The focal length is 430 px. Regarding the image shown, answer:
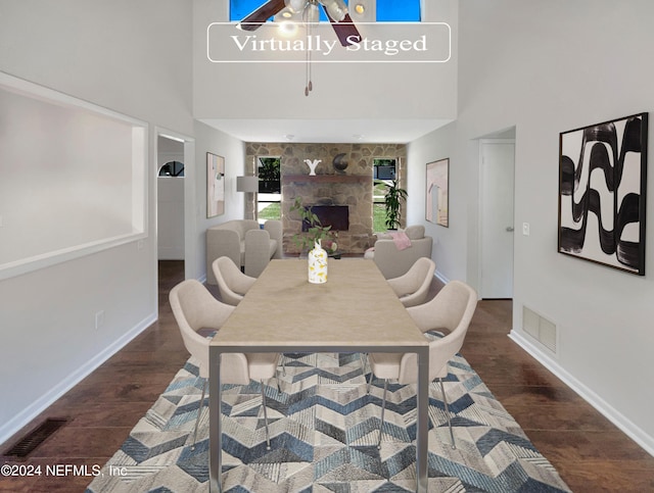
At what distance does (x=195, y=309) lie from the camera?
2486 mm

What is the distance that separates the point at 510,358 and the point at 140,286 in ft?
11.0

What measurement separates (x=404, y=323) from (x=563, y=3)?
270 centimetres

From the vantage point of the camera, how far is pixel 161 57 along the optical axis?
443 cm

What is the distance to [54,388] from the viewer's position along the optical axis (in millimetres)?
2771

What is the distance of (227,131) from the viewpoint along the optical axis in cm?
703

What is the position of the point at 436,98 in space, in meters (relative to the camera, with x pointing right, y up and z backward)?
(1.40, 1.89, -5.49)

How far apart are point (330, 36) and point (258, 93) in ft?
3.87

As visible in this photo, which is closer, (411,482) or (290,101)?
(411,482)

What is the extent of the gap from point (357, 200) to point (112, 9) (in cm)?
639

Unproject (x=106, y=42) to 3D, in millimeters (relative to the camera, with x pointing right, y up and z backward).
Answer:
(-1702, 1580, -3334)

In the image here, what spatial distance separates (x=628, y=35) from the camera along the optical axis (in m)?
2.40

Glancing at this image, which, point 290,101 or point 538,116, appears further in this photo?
point 290,101

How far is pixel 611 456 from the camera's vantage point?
217cm

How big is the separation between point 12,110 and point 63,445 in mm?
3611

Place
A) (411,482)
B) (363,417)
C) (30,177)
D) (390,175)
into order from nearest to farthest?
(411,482) → (363,417) → (30,177) → (390,175)

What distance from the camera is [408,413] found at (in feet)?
8.34

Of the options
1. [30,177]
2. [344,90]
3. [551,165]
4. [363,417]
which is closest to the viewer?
[363,417]

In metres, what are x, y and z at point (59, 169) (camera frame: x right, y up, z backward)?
(-2.92, 0.84, -4.72)

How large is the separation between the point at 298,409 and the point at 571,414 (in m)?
1.64

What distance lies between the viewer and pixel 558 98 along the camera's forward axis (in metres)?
3.14

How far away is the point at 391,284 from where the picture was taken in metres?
3.42

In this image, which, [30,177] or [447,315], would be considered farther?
[30,177]
